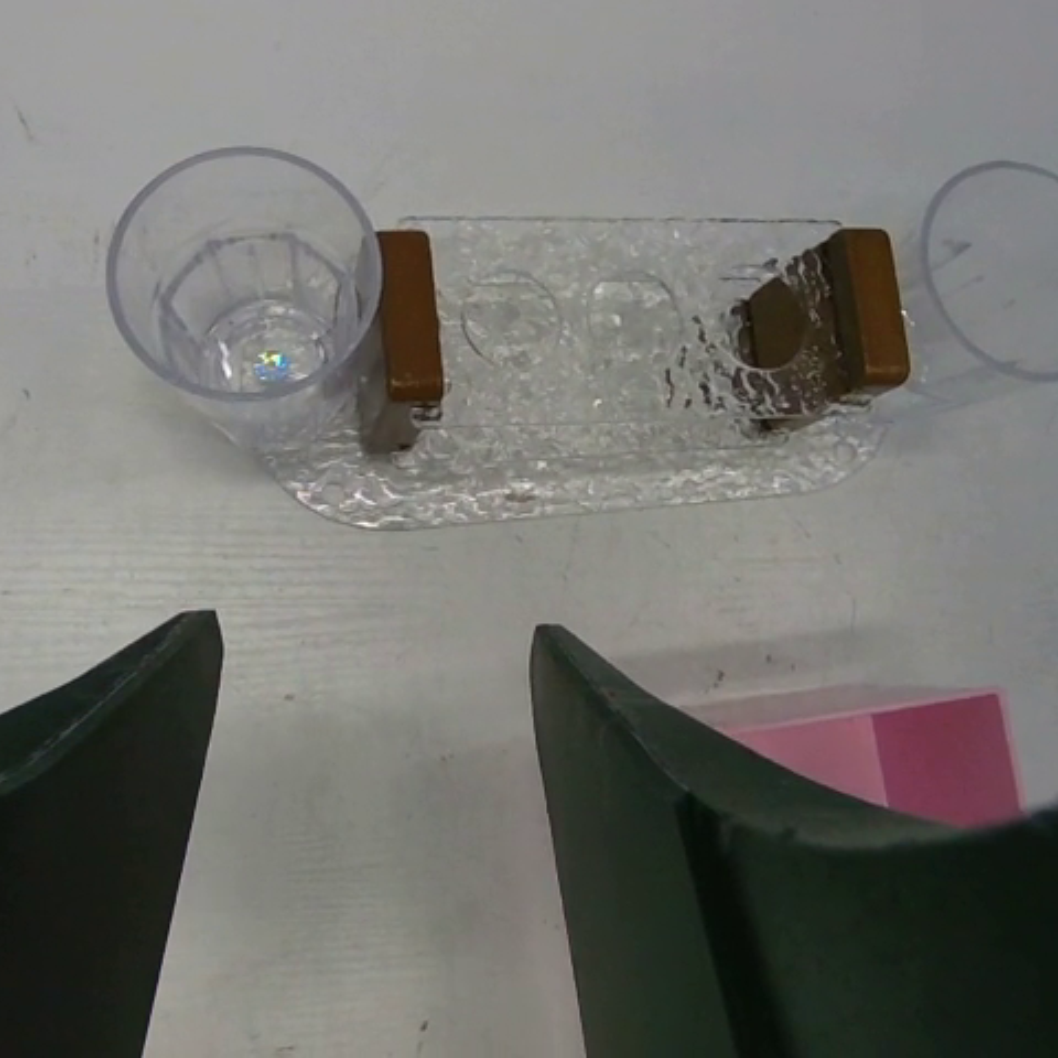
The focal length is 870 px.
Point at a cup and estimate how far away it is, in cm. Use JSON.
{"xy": [1006, 265], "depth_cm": 34.9}
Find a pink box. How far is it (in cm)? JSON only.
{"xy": [926, 754], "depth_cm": 33.6}
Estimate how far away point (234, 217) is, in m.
0.30
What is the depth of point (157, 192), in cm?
26.7
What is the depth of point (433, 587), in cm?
35.4
